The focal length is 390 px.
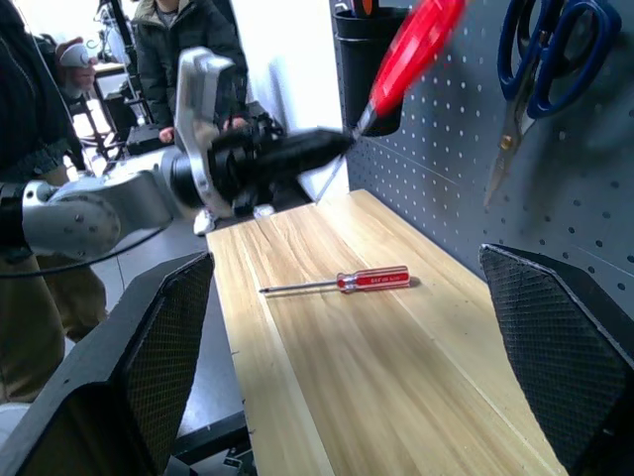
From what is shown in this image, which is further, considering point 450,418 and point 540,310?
point 450,418

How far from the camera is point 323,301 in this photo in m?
0.46

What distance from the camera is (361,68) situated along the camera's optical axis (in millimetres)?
376

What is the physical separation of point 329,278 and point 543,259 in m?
0.42

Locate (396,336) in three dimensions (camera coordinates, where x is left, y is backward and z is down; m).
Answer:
(-0.085, -0.396, 0.102)

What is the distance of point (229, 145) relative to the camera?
11.16 inches

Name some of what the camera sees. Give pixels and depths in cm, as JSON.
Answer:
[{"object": "red handle", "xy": [341, 282], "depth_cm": 46.4}]

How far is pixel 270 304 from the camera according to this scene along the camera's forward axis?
1.543 feet

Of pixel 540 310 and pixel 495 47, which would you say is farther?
pixel 495 47

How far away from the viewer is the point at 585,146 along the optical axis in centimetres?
28.0

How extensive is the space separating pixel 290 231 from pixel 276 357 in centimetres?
26.6

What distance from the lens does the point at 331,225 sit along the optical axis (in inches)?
24.44

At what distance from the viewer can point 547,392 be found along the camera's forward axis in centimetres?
7.5

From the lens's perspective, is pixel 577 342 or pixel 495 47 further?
pixel 495 47

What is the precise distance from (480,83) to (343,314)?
0.885ft

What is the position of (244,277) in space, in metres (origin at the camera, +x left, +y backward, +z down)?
(0.094, -0.534, 0.056)

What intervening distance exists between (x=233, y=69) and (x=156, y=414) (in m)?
0.26

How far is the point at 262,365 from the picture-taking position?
1.271 feet
